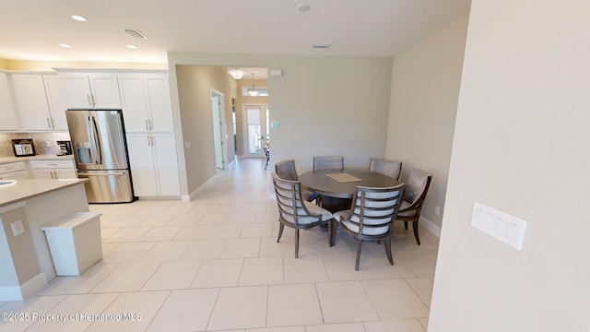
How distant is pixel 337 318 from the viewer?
172 cm

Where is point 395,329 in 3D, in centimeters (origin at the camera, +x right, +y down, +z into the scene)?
(73, 118, 162)

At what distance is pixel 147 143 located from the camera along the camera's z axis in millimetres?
4090

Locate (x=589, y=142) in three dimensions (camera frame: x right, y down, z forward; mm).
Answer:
(775, -62, 593)

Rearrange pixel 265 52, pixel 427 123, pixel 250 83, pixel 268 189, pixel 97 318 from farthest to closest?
pixel 250 83
pixel 268 189
pixel 265 52
pixel 427 123
pixel 97 318

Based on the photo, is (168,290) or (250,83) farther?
(250,83)

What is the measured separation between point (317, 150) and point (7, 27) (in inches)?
176

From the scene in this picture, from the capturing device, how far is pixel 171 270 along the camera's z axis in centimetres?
228

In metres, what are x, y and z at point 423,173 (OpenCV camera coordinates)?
(1.55, 0.09, 2.72)

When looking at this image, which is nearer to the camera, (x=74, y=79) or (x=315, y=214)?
(x=315, y=214)

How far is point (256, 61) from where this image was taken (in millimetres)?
3871

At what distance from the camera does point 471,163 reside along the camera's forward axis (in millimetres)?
933

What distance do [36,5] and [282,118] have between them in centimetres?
310

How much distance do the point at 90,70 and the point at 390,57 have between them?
515cm

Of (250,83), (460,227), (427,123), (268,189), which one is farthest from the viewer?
(250,83)

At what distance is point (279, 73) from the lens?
394 cm

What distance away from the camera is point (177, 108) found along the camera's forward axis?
3.94m

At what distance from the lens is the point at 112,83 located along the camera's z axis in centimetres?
387

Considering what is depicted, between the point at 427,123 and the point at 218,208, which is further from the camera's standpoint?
the point at 218,208

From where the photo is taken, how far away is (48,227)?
2.06 meters

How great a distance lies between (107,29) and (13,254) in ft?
8.80

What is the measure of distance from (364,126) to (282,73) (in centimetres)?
179

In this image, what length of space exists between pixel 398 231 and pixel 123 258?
3.37 m
